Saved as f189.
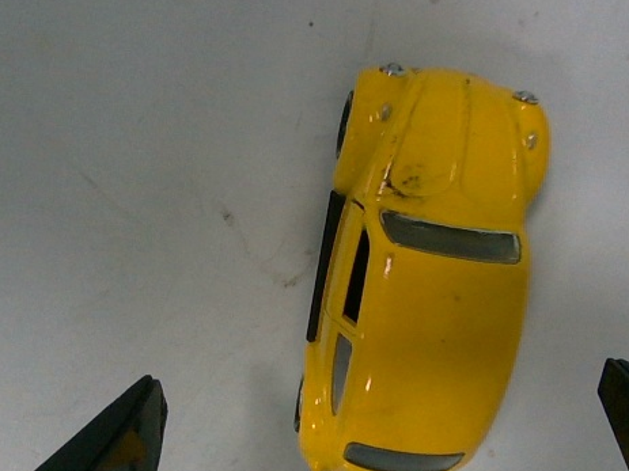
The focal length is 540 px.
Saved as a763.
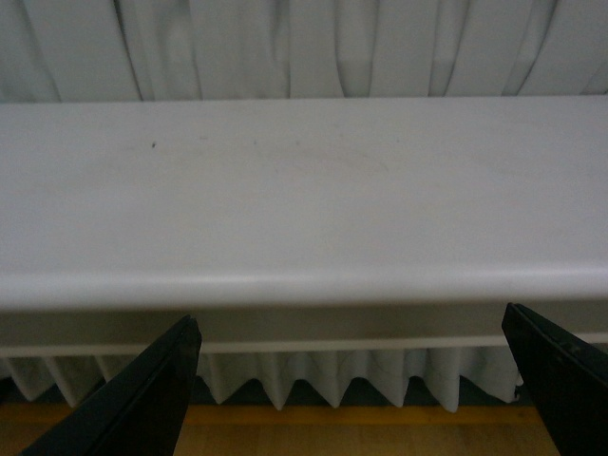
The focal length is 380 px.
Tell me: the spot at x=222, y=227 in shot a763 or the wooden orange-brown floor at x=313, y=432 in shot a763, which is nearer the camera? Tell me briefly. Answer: Going with the spot at x=222, y=227 in shot a763.
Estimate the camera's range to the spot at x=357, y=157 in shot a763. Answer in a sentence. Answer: That's 448 millimetres.
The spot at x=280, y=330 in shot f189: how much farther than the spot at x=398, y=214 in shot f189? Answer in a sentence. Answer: Depth difference is 34 millimetres.
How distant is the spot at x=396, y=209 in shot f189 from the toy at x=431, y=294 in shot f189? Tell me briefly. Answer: 17 millimetres
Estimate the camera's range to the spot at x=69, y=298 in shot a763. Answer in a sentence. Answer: The spot at x=69, y=298 in shot a763 sits about 255 millimetres away.
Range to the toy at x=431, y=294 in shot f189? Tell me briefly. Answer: Maybe 97 millimetres.
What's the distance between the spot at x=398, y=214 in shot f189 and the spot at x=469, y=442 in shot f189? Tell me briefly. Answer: Around 47 millimetres, point to point.
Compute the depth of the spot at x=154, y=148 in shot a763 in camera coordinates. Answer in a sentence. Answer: It's roughly 482 millimetres from the lens.
